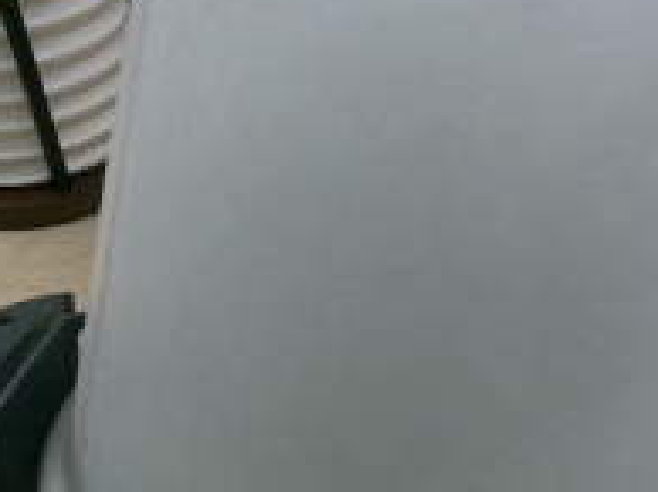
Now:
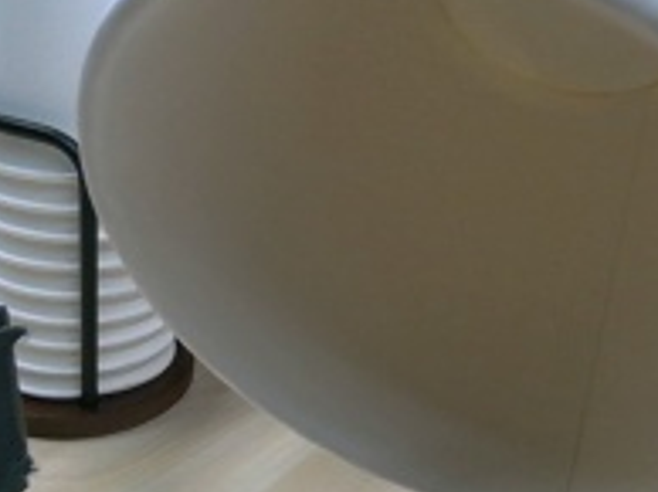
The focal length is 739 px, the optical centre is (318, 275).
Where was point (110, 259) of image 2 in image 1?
[36, 17]
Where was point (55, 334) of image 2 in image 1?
[2, 114]
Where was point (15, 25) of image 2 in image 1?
out of view
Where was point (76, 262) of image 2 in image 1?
out of view
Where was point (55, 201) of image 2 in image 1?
out of view
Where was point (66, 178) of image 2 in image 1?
out of view
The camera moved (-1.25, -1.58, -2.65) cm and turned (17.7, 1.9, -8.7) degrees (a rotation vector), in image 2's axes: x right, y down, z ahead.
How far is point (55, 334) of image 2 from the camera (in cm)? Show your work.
In image 1: (2, 114)
Lens distortion: small
Corrected for the turn = (2, 114) rotated by (-17.7, -1.9, 8.7) degrees = (-7, 296)
Shift in x = -7 - 55 = -62 px
Pixels from centre = -7 - 318 = -325 px
Depth = (focal length · move right - pixels from centre · move ahead) / shift = (739 · (-1.25) - (-325) · (-2.65)) / (-62) = (-923.75 - 861.25) / (-62) = -1785 / (-62) = 28.8 cm
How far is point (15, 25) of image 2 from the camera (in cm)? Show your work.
In image 1: out of view, so can't triangulate
Depth by eye ≈ 25.4 cm
